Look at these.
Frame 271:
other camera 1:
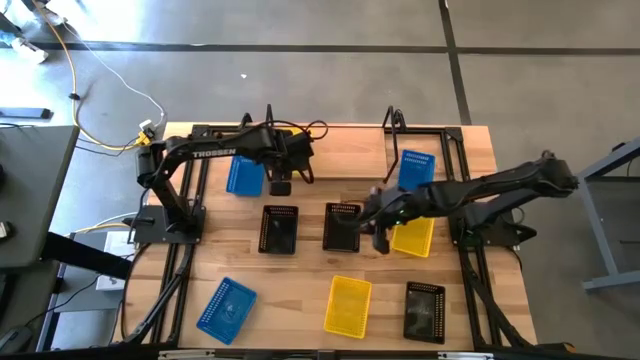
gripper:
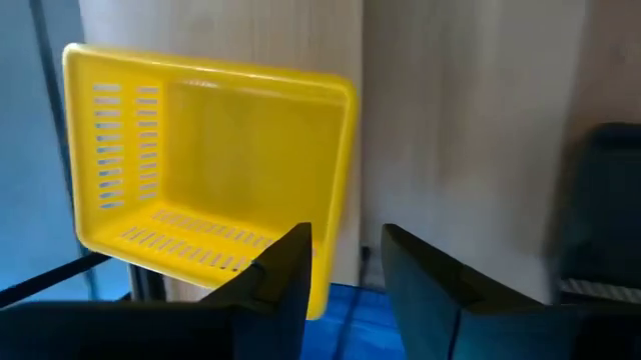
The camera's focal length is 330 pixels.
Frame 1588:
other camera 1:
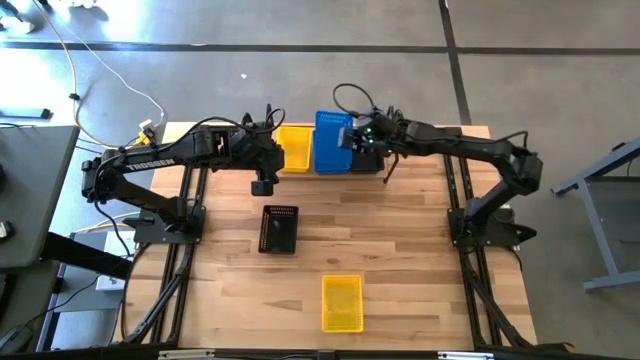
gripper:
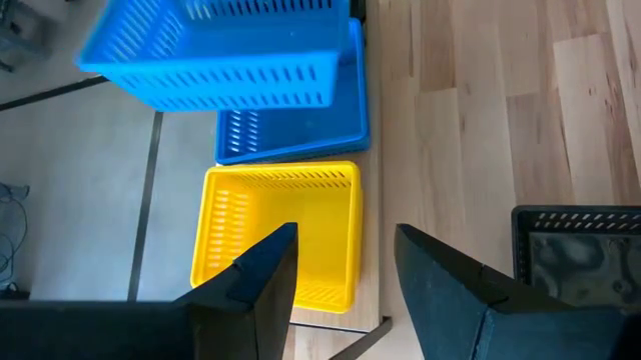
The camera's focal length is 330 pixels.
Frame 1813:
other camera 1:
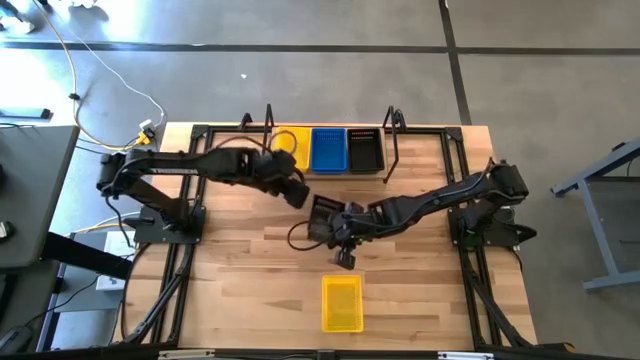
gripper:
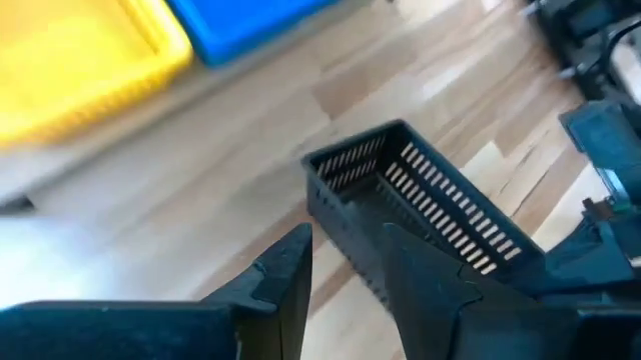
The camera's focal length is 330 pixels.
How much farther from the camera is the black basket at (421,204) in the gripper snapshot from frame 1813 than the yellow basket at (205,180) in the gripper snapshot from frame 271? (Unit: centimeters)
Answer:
7.8 centimetres
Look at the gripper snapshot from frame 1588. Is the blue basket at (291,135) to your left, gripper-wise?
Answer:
Yep
